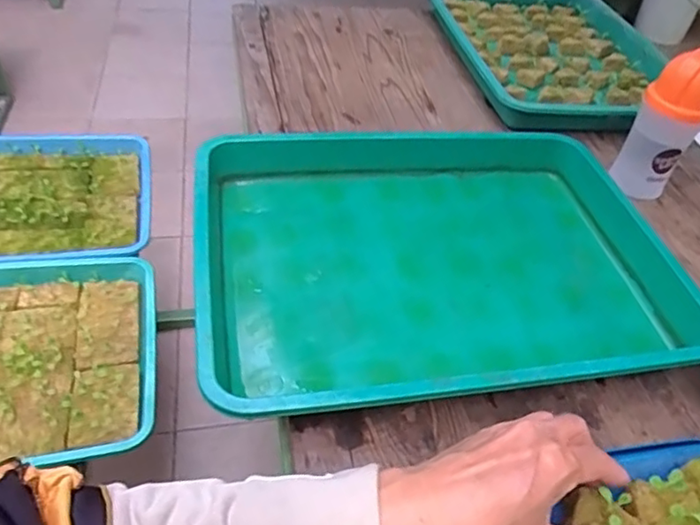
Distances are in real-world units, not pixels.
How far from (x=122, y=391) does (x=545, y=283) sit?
519mm

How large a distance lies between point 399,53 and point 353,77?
0.391 ft

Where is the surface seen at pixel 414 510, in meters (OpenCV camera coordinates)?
(0.031, 0.119, 0.275)

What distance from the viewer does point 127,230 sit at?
933 millimetres

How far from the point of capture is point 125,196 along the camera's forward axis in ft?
3.218

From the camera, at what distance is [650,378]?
1.524 ft

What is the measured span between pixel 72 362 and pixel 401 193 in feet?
1.545

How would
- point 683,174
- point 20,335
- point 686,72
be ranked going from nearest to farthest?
point 686,72 → point 683,174 → point 20,335

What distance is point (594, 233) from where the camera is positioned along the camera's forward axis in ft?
1.887

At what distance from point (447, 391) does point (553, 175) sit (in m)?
0.349

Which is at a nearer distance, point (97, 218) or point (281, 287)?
point (281, 287)

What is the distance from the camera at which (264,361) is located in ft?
1.444

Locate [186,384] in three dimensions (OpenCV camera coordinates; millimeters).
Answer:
(-334, 250, 1198)

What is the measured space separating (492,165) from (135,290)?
53.5 centimetres

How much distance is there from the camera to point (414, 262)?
21.09 inches

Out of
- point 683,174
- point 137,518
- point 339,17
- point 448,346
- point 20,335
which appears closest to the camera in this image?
point 137,518

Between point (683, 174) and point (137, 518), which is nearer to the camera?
point (137, 518)

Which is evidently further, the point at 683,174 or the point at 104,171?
the point at 104,171

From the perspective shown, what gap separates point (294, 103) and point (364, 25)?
0.243 m

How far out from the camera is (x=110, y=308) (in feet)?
2.672

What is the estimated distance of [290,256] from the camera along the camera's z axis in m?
0.532

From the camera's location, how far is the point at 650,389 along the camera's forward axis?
45.8cm

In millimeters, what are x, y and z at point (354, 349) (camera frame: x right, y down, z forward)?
(4, 69, 455)
